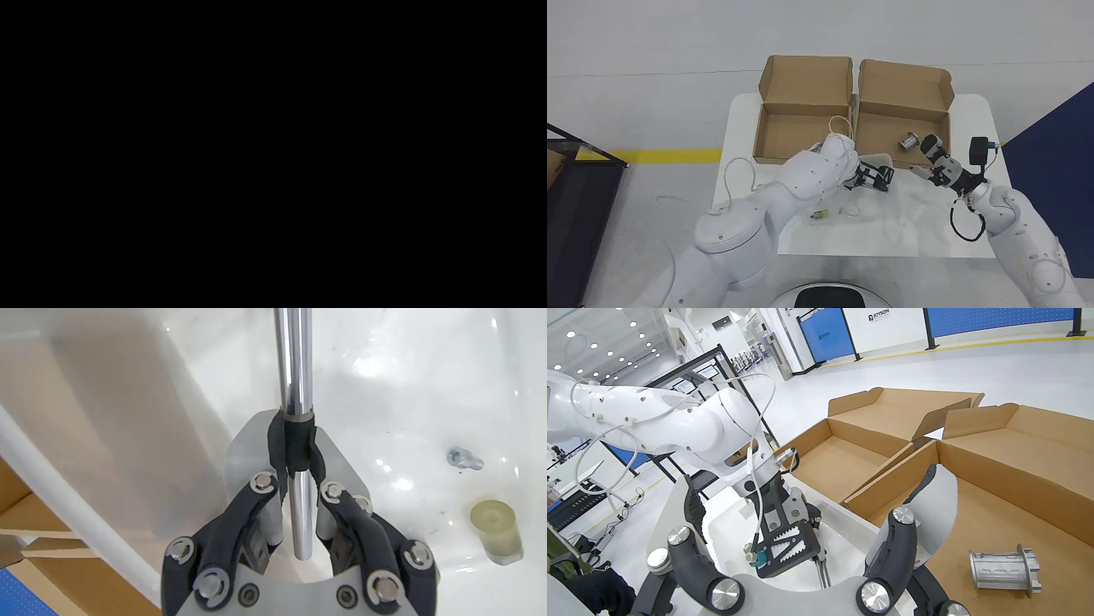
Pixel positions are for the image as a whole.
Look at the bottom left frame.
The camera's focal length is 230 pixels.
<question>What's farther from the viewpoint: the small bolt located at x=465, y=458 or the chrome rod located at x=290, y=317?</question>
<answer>the small bolt</answer>
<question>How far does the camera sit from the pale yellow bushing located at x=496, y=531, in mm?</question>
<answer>~151 mm</answer>
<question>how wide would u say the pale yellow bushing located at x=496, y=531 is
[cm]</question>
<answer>~2.6 cm</answer>
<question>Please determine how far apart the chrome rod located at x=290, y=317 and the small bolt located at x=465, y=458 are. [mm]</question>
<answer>~137 mm</answer>
